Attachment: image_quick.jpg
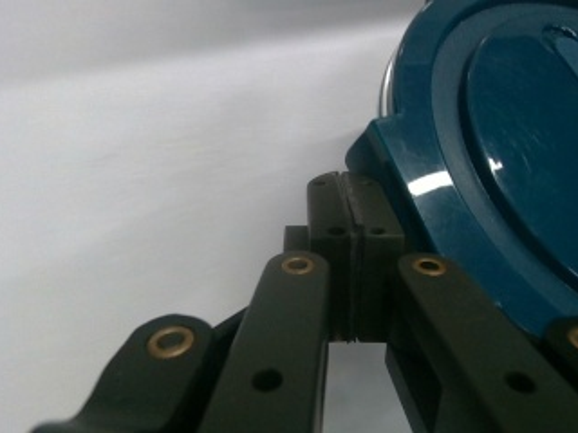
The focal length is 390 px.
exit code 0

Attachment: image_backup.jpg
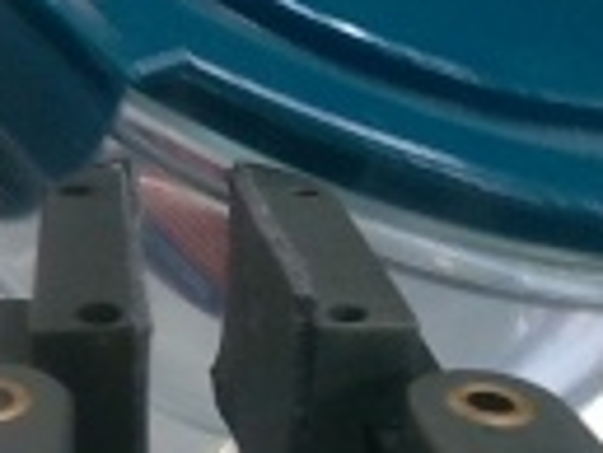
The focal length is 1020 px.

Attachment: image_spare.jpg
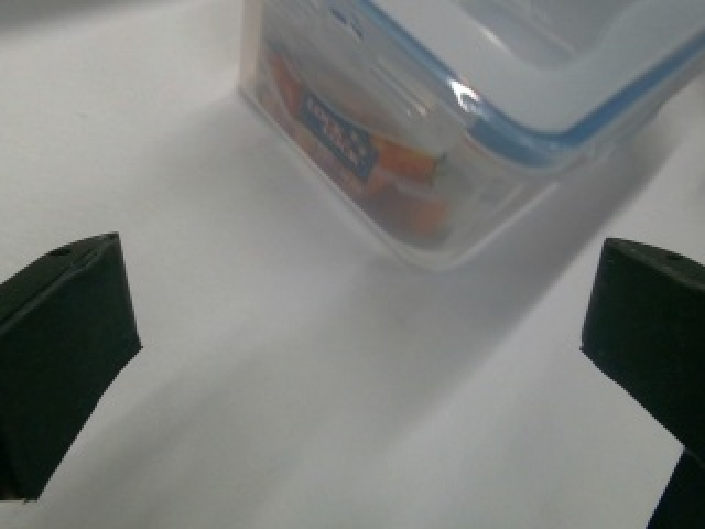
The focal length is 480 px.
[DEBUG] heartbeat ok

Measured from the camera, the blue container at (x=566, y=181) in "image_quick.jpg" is 98 millimetres away.
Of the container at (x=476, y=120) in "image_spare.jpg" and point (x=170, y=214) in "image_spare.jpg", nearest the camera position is the container at (x=476, y=120) in "image_spare.jpg".
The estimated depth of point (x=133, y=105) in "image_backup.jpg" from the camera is 117 millimetres.
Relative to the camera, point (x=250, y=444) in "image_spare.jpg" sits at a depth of 123 millimetres.
